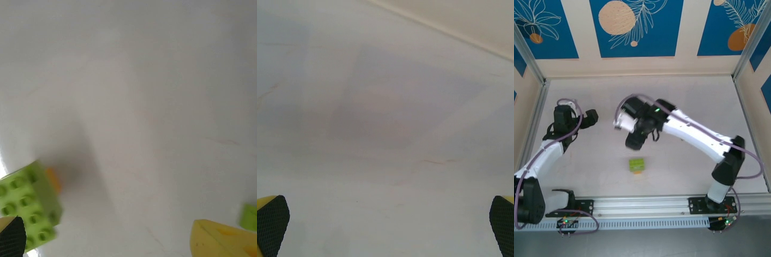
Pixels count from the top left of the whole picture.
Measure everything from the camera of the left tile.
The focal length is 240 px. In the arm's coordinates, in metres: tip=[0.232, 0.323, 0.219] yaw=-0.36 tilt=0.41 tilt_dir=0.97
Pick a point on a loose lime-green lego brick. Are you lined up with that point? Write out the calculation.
Loose lime-green lego brick: pixel (256, 217)
Going straight down, the gripper lands at: (89, 159)
Offset right in the picture ≈ 0.213 m
Offset up in the picture ≈ -0.073 m
Picture right, in the arm's axes = (cos(yaw), sin(yaw)) = (cos(-0.36), sin(-0.36)) = (0.936, -0.352)
Picture up, in the arm's axes = (-sin(yaw), cos(yaw)) = (0.352, 0.936)
Move = offset right · picture right + offset up · picture up = 0.213 · (0.936, -0.352) + (-0.073) · (0.352, 0.936) = (0.174, -0.143) m
Target = tip + move = (0.232, 0.323) + (0.174, -0.143) = (0.406, 0.180) m
Distance to move = √(0.174² + (-0.143)²) = 0.225 m
Lined up (within 0.02 m)? 0.225 ≥ 0.02, so no
